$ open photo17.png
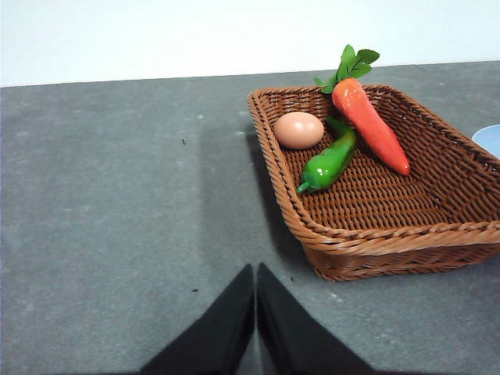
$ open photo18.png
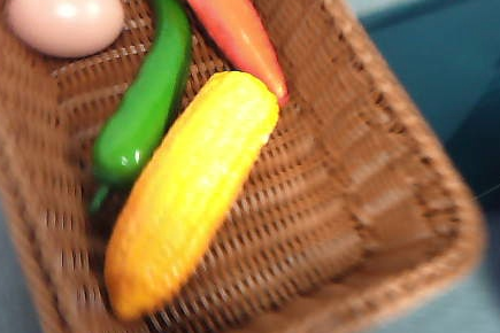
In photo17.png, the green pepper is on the right.
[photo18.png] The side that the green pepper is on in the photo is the left.
